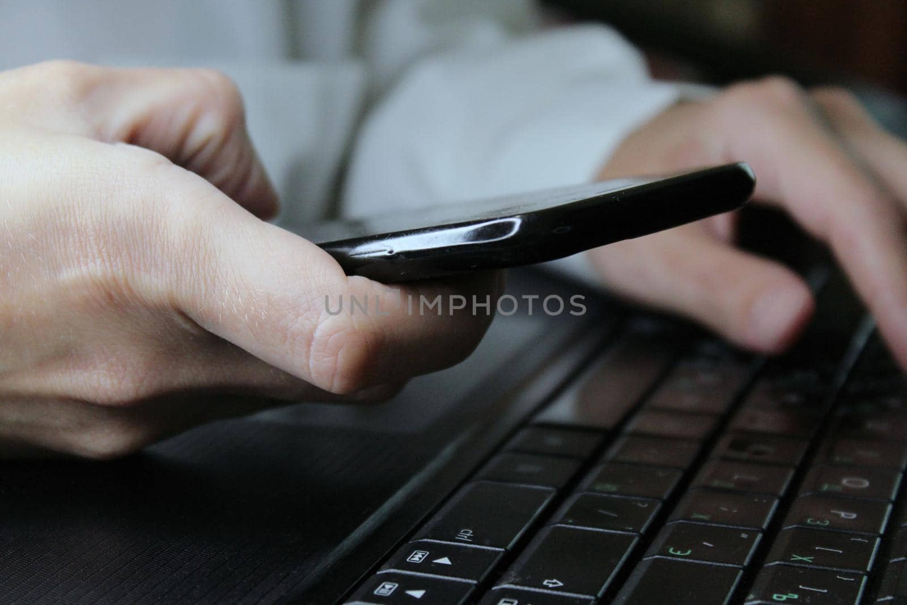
<question>please estimate depth for the black smartphone at 528,224
Round it.</question>
<answer>10 inches</answer>
<question>I need to know: is the spot at 834,517 nearer the camera than the keyboard key at 612,384 is?</question>
<answer>Yes</answer>
<question>I want to know how far the spot at 77,504 is from the camera. Round it.</question>
<answer>13 inches</answer>
<question>So how far away from us is the spot at 616,482 in this picture? Round it.</question>
<answer>13 inches</answer>
<question>Quick one: depth of the spot at 744,340? Round it.</question>
<answer>17 inches</answer>
